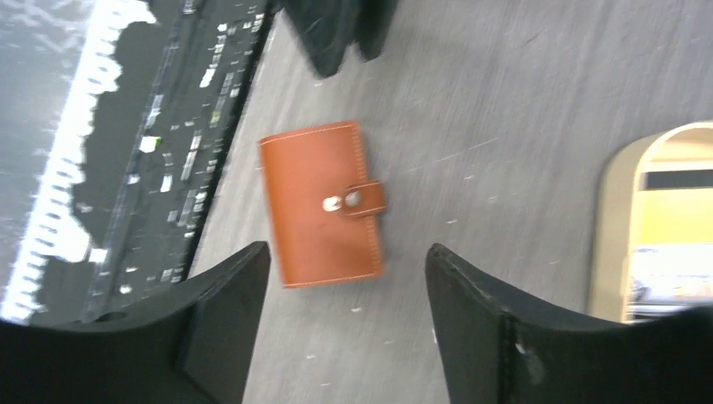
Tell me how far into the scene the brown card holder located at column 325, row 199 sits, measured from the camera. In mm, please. That's 239 millimetres.
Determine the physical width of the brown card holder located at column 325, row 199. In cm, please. Something like 7.7 centimetres.
